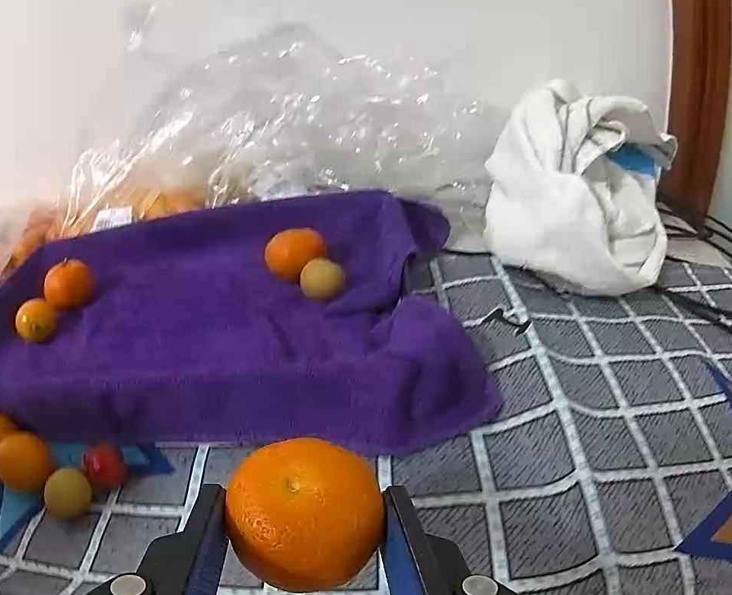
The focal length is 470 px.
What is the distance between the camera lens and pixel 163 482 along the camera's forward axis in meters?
0.189

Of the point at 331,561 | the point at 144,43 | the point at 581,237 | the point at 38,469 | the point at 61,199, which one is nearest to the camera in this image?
the point at 331,561

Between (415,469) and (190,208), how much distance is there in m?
0.336

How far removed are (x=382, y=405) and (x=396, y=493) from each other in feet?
0.275

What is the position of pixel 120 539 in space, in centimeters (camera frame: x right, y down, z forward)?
(-10.5, 10.2, 16.2)

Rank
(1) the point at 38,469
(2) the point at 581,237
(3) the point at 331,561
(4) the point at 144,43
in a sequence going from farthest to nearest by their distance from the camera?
(4) the point at 144,43 > (2) the point at 581,237 > (1) the point at 38,469 > (3) the point at 331,561

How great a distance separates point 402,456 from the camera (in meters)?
0.195

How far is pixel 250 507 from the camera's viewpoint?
9.4cm

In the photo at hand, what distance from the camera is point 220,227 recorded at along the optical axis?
365 mm

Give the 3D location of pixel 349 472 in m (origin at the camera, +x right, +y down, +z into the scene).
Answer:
(-0.003, 0.041, 0.104)

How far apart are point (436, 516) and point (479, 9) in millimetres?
464

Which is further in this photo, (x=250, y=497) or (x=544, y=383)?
(x=544, y=383)

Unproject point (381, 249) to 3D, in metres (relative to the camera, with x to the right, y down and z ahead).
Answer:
(0.010, -0.031, 0.303)

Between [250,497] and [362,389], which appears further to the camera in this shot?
[362,389]

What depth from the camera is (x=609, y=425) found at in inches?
7.65

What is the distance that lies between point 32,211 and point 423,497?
50.7 cm

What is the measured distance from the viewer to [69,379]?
199 mm

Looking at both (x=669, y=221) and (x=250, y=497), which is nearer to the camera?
(x=250, y=497)

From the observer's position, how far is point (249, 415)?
20.0cm

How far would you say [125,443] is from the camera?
20.6 centimetres

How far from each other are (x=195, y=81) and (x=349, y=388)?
15.14 inches

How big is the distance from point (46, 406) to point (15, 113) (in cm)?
43.9

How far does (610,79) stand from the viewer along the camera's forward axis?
1.458 ft
